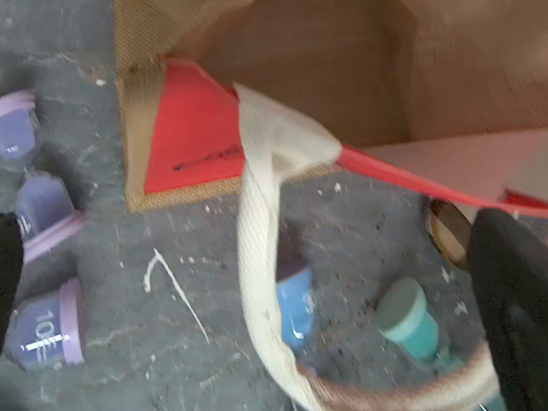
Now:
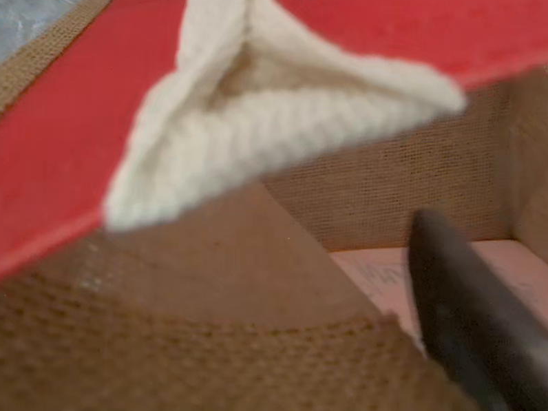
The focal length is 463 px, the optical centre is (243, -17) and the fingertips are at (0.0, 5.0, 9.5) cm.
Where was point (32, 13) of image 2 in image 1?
[70, 2]
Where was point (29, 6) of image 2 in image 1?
out of view
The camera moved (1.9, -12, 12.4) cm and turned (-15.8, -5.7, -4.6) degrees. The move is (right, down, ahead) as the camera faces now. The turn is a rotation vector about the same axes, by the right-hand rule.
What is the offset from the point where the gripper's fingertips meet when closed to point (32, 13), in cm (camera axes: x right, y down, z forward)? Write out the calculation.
Same point in image 1: (70, 2)
Lens distortion: small
Corrected for the turn = (70, 2) rotated by (15.8, 5.7, 4.6) degrees = (121, -139)
Disparity in y = -139 − 13 = -152 px
Pixels from centre = -139 − (-17) = -122 px
Depth = (focal length × move down − pixels from centre × move ahead) / disparity = (463 × (-12) − (-122) × 12.4) / (-152) = (-5556 − (-1512.8)) / (-152) = -4043.2 / (-152) = 26.6 cm
Right of the camera = (x − centre x) × depth / focal length = (32 − 243) × 26.6 / 463 = -12.1 cm
Down from the camera = (y − centre y) × depth / focal length = (13 − (-17)) × 26.6 / 463 = 1.7 cm
Offset = (right, down, depth) − fingertips = (-12.1, 1.7, 26.6) − (0.0, 5.0, 9.5) = (-12.1, -3.3, 17.1) cm
Would closing now pinch that exact spot? no
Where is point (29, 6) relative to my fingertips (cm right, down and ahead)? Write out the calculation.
Same point in image 1: out of view, so can't triangulate
Depth by eye ≈ 26.9 cm
Right of the camera = (x − centre x) × depth / focal length = (29 − 243) × 26.9 / 463 = -12.4 cm
Down from the camera = (y − centre y) × depth / focal length = (6 − (-17)) × 26.9 / 463 = 1.3 cm
Offset = (right, down, depth) − fingertips = (-12.4, 1.3, 26.9) − (0.0, 5.0, 9.5) = (-12.4, -3.7, 17.4) cm
Would closing now pinch that exact spot? no
